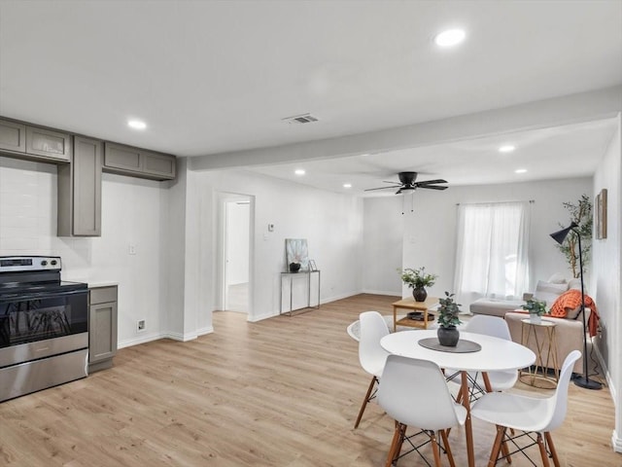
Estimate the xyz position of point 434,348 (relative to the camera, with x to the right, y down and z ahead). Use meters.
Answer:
(0.82, 0.76, 2.59)

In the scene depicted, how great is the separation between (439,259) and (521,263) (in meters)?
1.55

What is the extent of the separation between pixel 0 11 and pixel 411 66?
221cm

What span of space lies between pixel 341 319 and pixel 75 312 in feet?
14.0

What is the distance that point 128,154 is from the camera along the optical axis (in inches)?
187

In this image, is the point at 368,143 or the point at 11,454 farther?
the point at 368,143

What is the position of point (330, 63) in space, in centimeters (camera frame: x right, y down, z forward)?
(12, -105, 245)

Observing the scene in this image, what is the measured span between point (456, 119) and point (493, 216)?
188 inches

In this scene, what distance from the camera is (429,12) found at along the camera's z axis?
1.87 m

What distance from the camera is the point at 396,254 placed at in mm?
9883

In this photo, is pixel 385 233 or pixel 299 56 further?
pixel 385 233

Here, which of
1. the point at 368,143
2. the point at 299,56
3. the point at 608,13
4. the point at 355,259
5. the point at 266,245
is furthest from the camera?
the point at 355,259

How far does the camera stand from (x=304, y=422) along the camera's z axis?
10.1ft

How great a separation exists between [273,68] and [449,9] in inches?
43.9

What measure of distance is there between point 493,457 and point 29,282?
13.5 ft

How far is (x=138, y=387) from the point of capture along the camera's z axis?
3.74 metres

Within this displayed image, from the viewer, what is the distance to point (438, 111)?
3301mm

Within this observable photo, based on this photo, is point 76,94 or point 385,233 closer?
point 76,94

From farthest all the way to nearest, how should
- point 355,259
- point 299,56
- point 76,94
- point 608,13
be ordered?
point 355,259, point 76,94, point 299,56, point 608,13

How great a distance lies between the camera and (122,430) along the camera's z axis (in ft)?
9.58

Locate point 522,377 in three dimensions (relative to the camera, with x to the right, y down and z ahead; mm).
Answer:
(2256, 1540, 4207)

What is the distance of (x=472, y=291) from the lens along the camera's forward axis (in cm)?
774

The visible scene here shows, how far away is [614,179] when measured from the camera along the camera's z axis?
11.8ft
